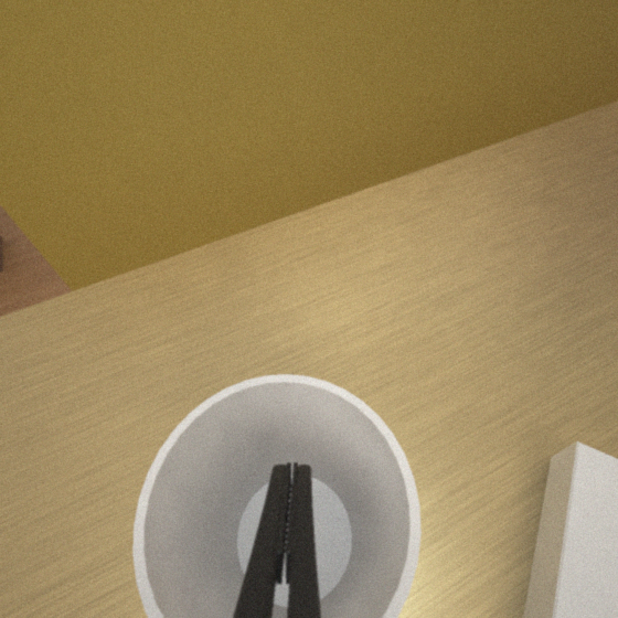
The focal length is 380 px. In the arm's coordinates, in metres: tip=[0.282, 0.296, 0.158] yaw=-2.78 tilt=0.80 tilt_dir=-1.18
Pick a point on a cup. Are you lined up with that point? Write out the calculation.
Cup: at (228, 490)
Where the gripper would land, going straight down: (305, 522)
Gap right in the picture ≈ -0.033 m
Gap up in the picture ≈ 0.008 m
Picture right, in the arm's axes = (cos(yaw), sin(yaw)) = (cos(-2.78), sin(-2.78)) = (-0.935, -0.354)
Picture up, in the arm's axes = (-sin(yaw), cos(yaw)) = (0.354, -0.935)
Move = gap right * picture right + gap up * picture up = -0.033 * (-0.935, -0.354) + 0.008 * (0.354, -0.935) = (0.034, 0.004) m
New position = tip + move = (0.282, 0.296) + (0.034, 0.004) = (0.316, 0.300) m
Length of the move = sqrt(0.034^2 + 0.004^2) = 0.034 m
Lined up (within 0.02 m)? 0.034 >= 0.02, so no
